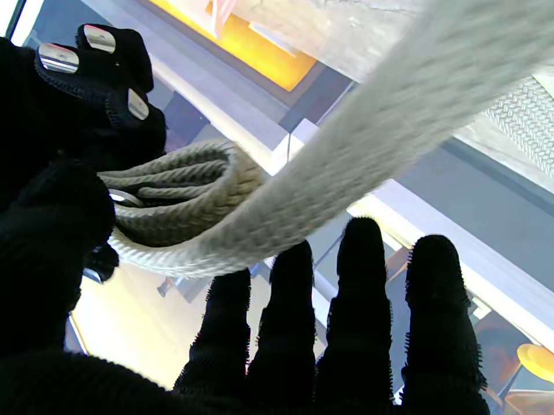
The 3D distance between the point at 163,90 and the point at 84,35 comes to 20.8 inches.
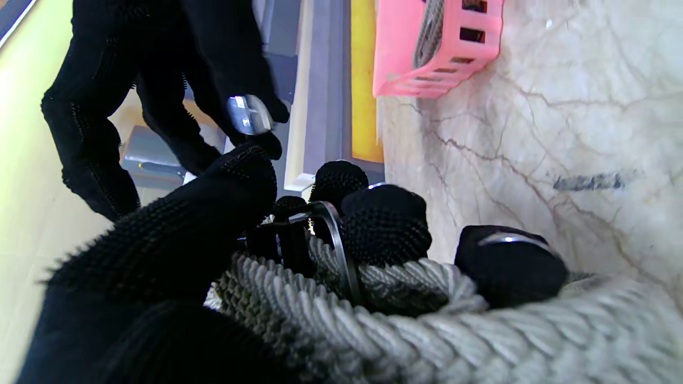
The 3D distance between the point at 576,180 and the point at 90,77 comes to 9.7 inches.
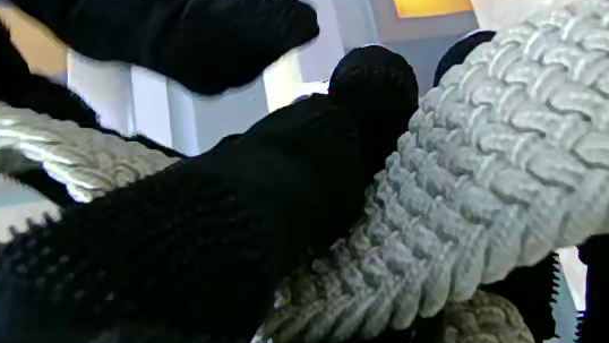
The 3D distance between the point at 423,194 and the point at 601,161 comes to 0.9 inches.
